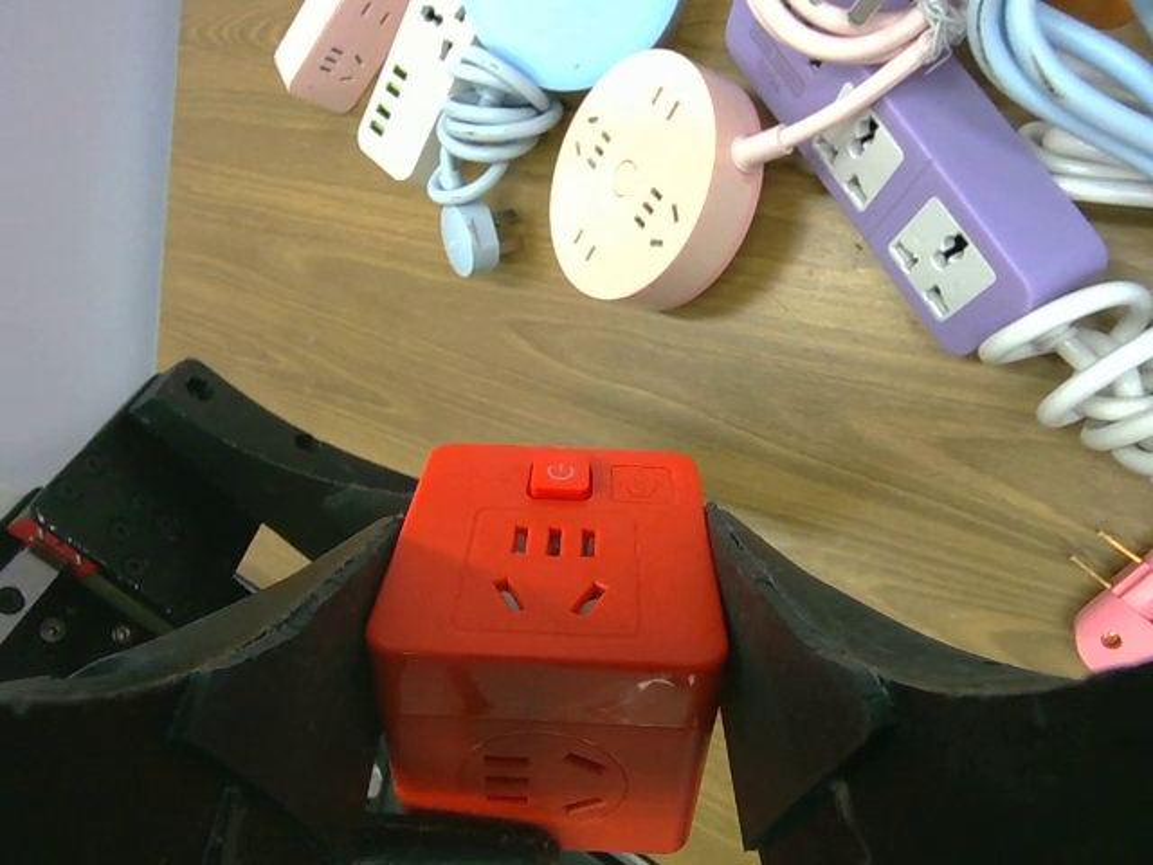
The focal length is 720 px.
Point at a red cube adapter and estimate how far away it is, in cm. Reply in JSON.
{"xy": [546, 626], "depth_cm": 11.6}
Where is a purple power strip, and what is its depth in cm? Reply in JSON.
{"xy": [962, 172], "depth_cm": 21.8}
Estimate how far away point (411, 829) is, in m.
0.132
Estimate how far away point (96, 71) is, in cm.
53.2
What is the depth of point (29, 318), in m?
0.548
